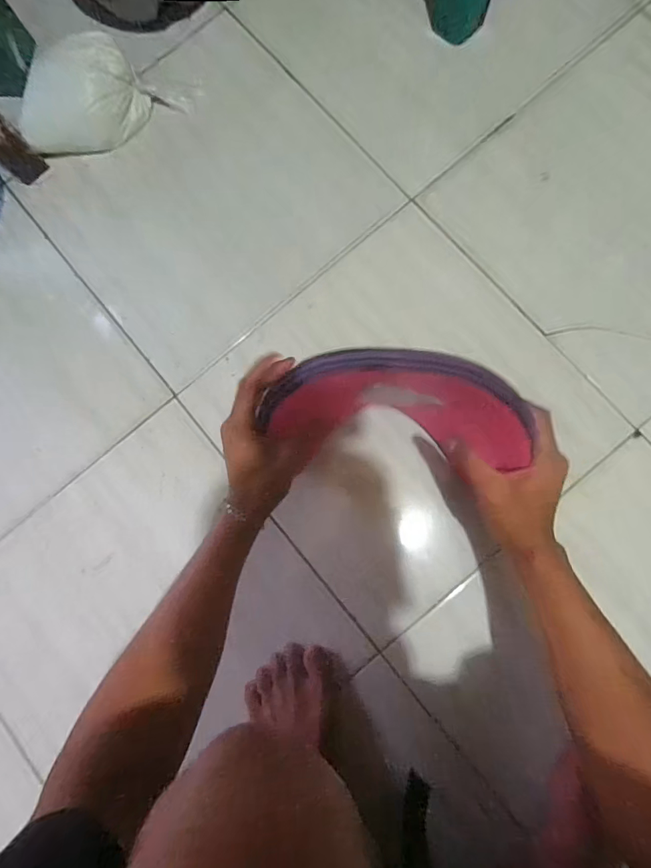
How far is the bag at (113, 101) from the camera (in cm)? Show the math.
Endpoints: (20, 104), (188, 104)
Actual size ≈ 22.0 cm
Size in pixels = 188 − 20 = 168 px
Focal length ≈ 450 px
Distance from the camera = focal length × actual size ÷ size in pixels = 450 × 22.0 ÷ 168 = 58.9 cm
